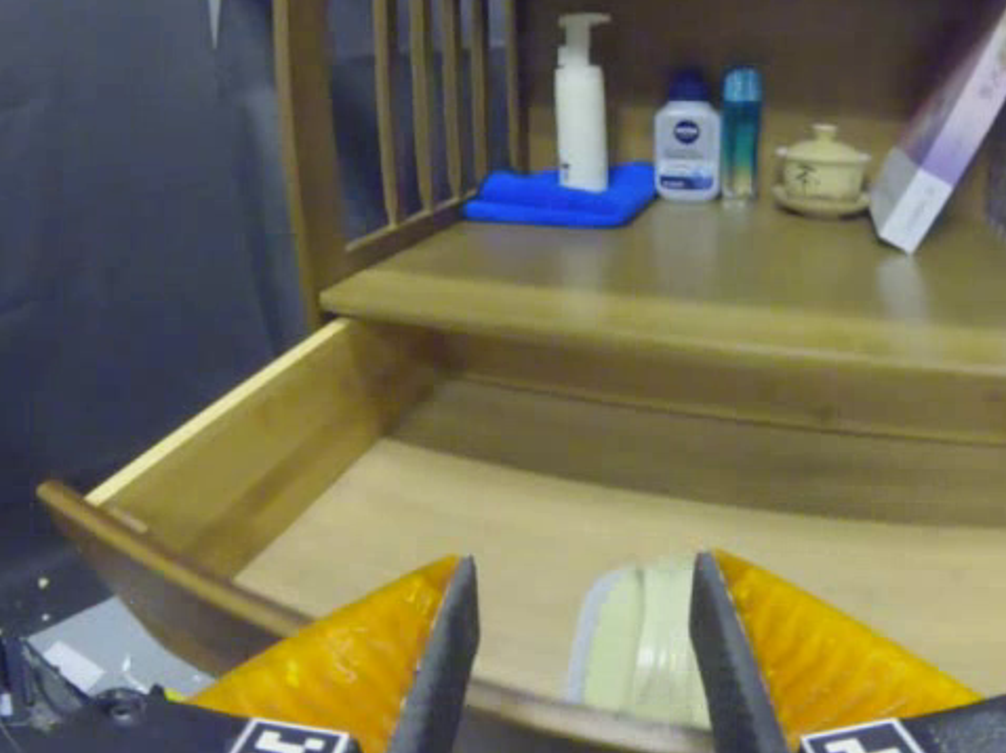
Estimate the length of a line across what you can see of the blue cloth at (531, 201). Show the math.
Actual size ≈ 16.3 cm
Edge pixels: (463, 207), (652, 193)
Apparent size = √((652 − 463)² + (207 − 193)²) = 190 px
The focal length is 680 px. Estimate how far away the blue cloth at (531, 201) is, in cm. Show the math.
Depth = focal length × actual size / apparent size = 680 × 16.3 / 190 = 58.3 cm
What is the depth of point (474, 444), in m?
0.43
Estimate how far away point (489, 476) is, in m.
0.40
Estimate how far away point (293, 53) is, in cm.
36.6
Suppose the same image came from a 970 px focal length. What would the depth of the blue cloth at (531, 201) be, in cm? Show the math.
Depth = focal length × actual size / apparent size = 970 × 16.3 / 190 = 83.2 cm
